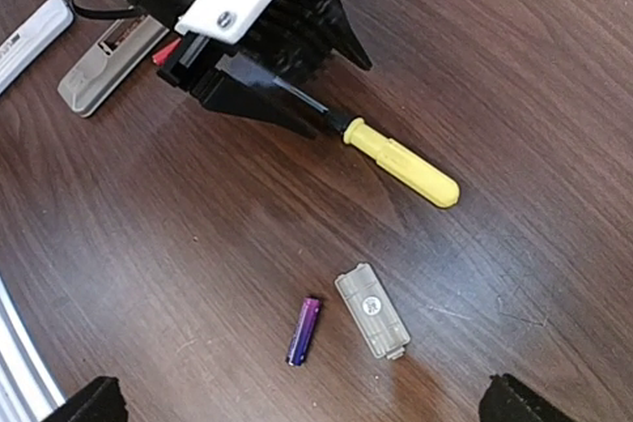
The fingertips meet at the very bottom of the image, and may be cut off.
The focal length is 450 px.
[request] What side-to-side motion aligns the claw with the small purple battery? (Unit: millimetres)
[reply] 5 mm to the right
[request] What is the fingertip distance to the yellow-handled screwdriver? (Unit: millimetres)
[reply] 200 mm
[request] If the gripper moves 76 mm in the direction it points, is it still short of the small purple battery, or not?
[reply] yes
